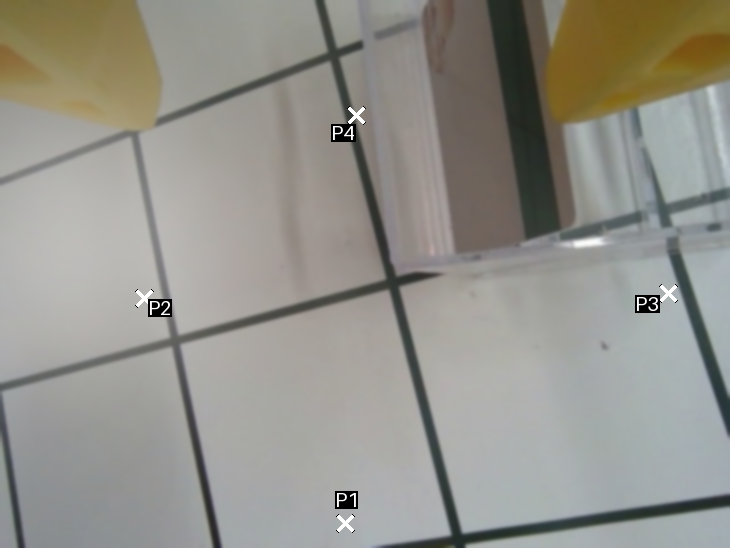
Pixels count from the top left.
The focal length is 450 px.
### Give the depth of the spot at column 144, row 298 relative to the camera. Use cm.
20.3cm.

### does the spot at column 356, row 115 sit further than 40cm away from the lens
no

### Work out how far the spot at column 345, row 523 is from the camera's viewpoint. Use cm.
Approximately 17.7cm.

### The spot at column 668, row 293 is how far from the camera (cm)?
I'd say 15.7cm.

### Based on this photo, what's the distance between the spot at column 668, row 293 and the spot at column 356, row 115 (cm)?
roughly 13.5cm

